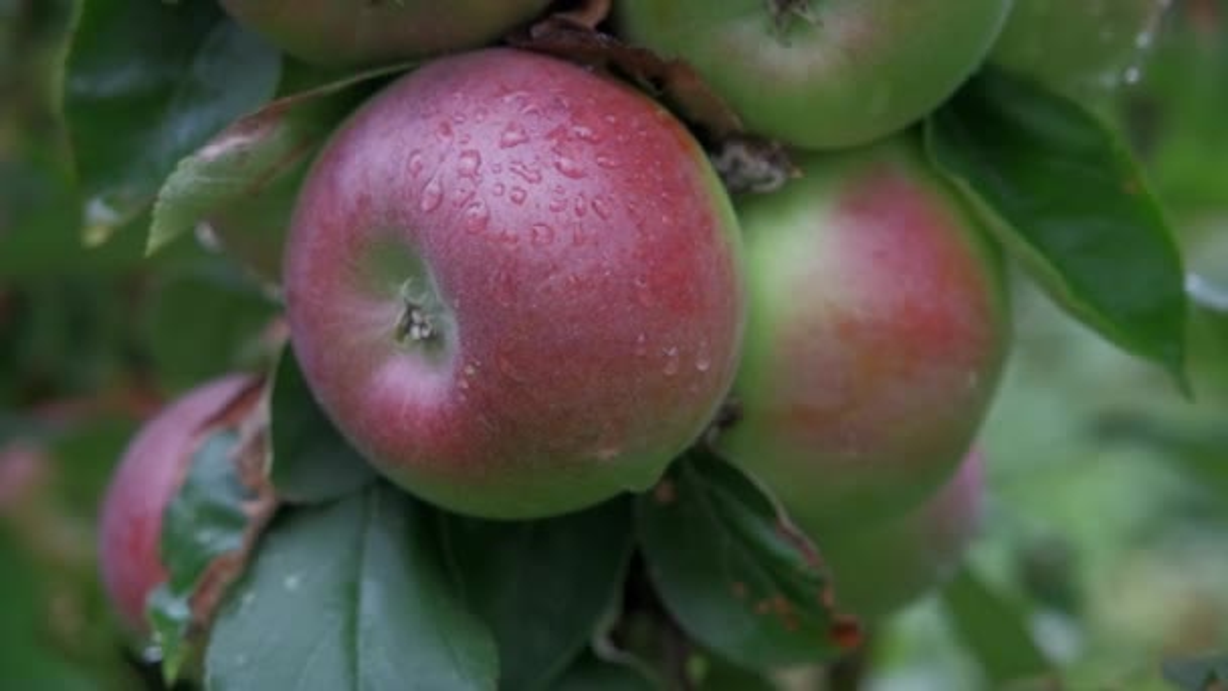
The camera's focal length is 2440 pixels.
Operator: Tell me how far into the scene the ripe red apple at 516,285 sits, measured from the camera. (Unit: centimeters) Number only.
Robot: 36.5
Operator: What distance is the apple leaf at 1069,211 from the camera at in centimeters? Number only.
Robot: 42.8
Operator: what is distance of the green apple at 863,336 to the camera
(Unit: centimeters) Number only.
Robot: 41.3
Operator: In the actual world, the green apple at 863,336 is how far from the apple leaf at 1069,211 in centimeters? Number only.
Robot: 4.6
